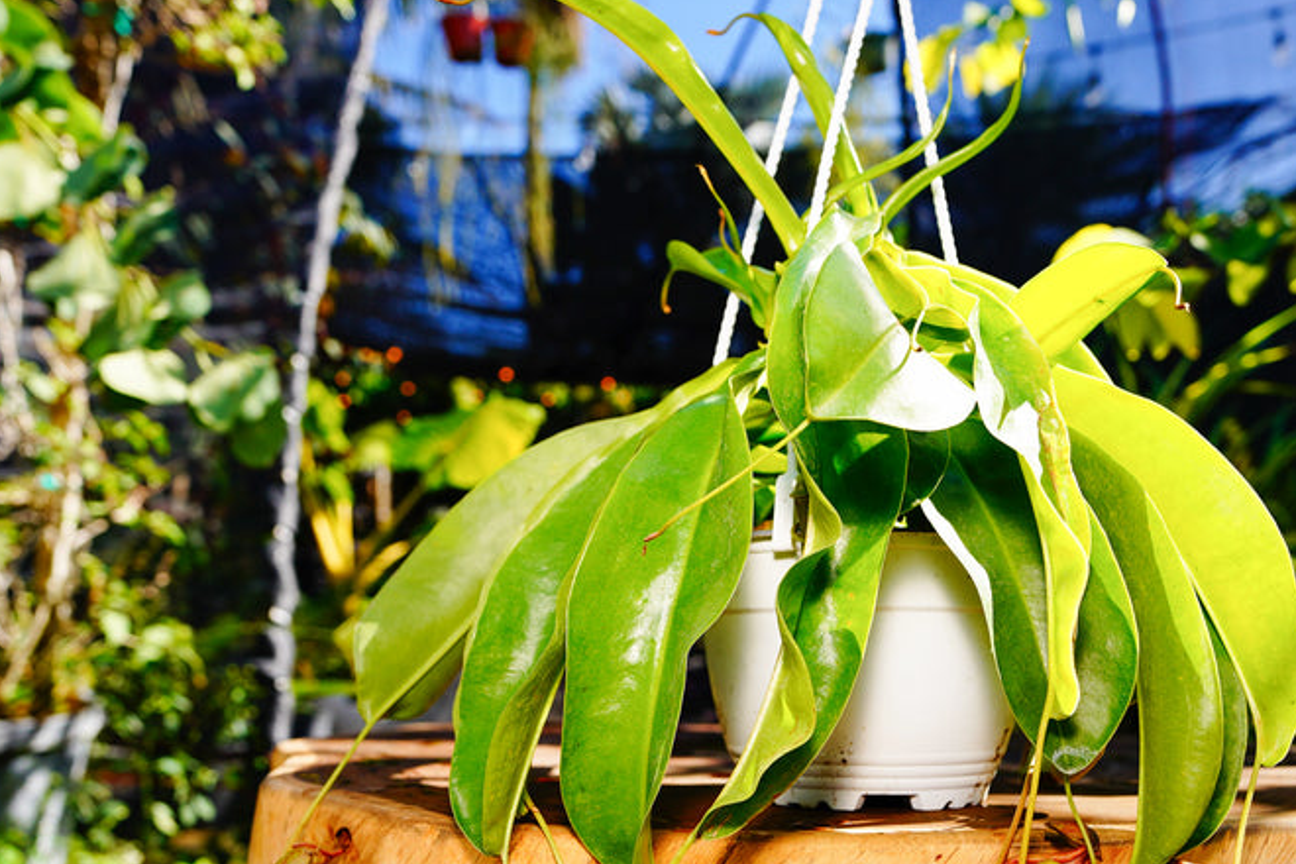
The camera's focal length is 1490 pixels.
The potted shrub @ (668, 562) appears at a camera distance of 543 mm.
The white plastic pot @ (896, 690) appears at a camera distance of 648 mm.
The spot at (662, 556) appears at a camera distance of 543 mm.
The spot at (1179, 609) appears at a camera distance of 553 mm.
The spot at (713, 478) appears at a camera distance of 568 mm.
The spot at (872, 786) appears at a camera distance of 661 mm.
